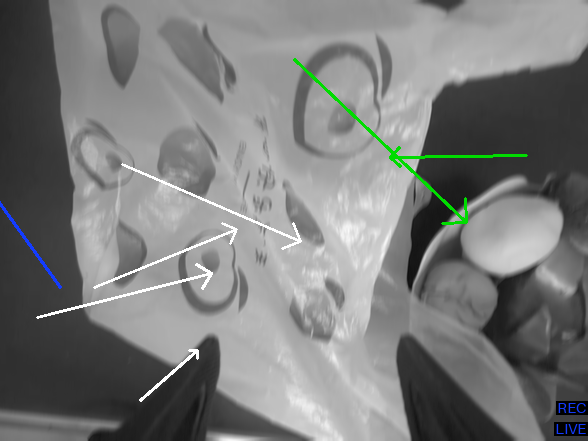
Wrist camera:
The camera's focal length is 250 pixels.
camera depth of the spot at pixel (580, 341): 20.9 centimeters
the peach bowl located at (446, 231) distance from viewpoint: 24.3 centimeters
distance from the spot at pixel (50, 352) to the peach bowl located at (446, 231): 46.5 centimeters
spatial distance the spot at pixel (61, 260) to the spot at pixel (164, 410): 31.7 centimeters
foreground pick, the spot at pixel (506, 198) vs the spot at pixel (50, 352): the spot at pixel (506, 198)
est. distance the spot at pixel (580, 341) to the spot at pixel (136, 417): 33.6 centimeters
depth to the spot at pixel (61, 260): 28.6 centimeters
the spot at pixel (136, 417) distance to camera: 6.0 centimeters
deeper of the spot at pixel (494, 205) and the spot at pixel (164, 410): the spot at pixel (494, 205)
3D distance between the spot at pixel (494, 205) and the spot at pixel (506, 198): 1.3 centimeters
